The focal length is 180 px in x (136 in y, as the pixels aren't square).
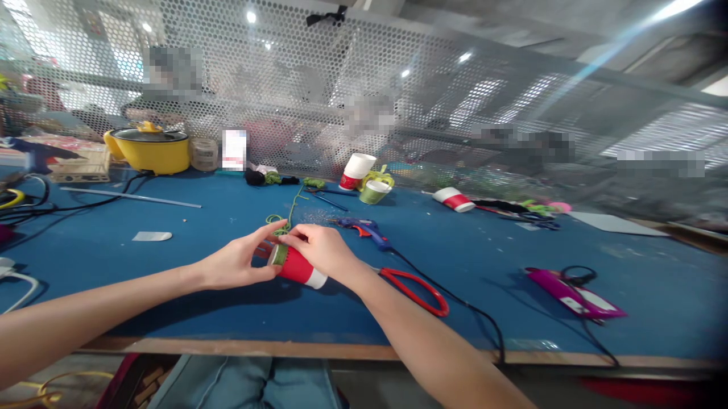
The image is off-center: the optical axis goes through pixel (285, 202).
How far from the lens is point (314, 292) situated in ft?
0.89

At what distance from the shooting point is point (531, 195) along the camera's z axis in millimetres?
796

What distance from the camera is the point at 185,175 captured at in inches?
21.54

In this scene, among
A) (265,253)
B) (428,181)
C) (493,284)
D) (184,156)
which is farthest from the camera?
(428,181)

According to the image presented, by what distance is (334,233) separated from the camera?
0.24 meters

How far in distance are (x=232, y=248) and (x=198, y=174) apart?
0.44 metres

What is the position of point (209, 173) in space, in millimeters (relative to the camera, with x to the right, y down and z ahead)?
(-245, -123, 583)

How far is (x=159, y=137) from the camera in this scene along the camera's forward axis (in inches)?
18.69

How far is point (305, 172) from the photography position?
0.68 metres

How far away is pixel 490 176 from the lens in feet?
2.95

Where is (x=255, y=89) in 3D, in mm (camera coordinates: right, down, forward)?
(-413, -2037, 2476)

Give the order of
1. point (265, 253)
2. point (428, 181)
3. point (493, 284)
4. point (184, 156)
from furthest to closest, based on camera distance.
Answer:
point (428, 181), point (184, 156), point (493, 284), point (265, 253)

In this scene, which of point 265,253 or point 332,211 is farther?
point 332,211

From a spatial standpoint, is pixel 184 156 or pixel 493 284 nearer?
pixel 493 284

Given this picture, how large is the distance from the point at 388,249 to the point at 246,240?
1.005 feet

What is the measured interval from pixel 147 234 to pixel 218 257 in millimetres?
193

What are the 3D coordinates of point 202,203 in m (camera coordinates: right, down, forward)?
(-0.196, 0.006, 0.429)

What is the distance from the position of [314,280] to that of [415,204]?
54.8cm

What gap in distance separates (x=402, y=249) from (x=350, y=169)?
0.33 m

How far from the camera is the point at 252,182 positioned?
1.777 feet

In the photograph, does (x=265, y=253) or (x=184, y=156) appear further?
(x=184, y=156)

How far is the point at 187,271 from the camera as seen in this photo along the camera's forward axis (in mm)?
203

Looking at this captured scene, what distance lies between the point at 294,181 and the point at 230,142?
0.26 metres
